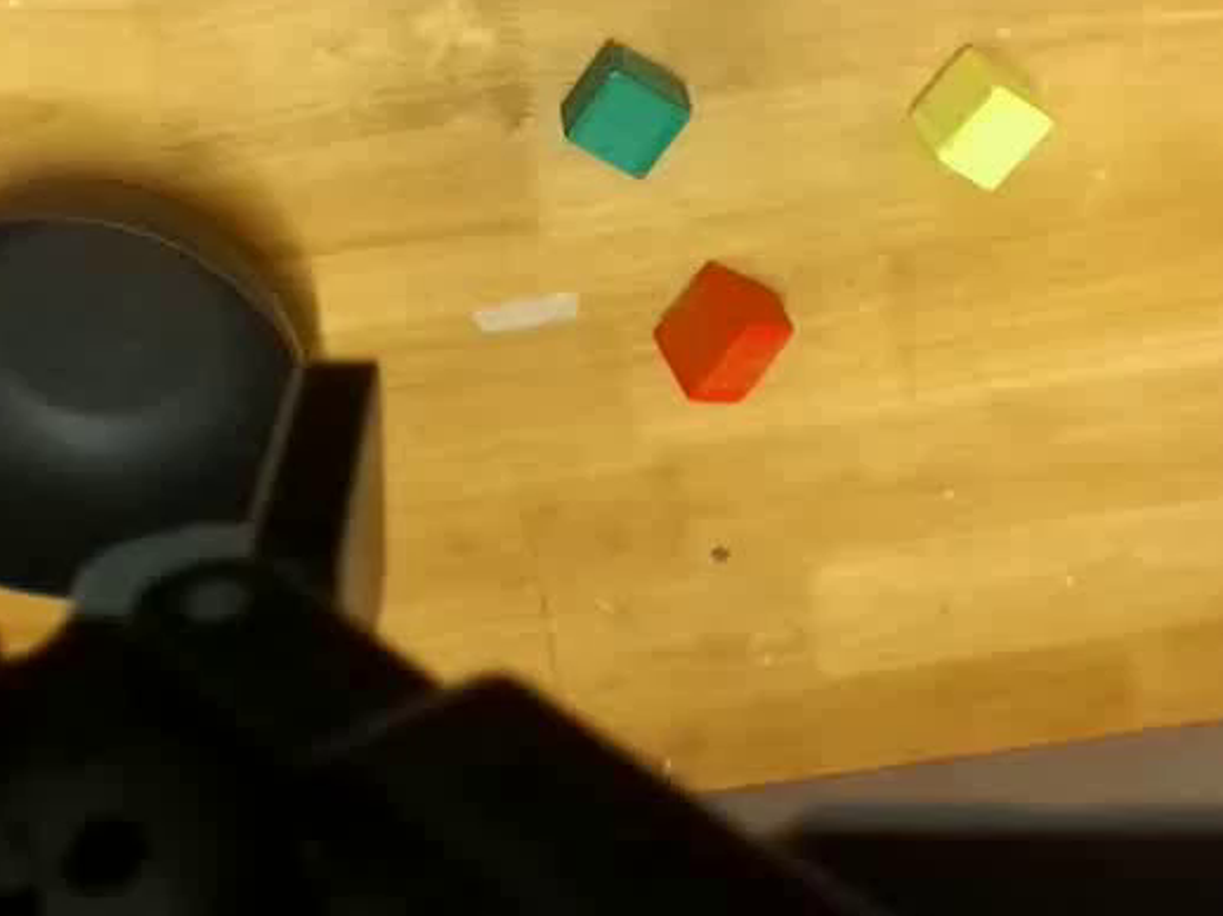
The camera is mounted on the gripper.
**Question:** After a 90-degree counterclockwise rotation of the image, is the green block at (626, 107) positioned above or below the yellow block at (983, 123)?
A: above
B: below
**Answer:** B

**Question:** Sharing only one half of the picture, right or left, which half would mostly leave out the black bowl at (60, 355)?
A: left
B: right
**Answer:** B

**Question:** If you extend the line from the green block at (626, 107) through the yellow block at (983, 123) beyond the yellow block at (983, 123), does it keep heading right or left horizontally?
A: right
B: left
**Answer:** A

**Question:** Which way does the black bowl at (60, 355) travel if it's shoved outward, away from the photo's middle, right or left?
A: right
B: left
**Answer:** B

